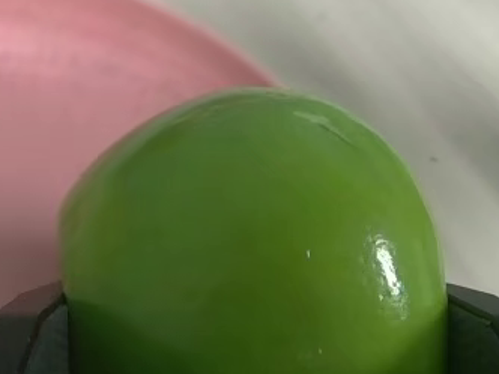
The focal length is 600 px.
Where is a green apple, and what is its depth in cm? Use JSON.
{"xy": [256, 290], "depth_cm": 7.9}
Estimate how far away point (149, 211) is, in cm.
8.7
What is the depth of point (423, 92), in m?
0.325
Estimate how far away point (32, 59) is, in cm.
19.7
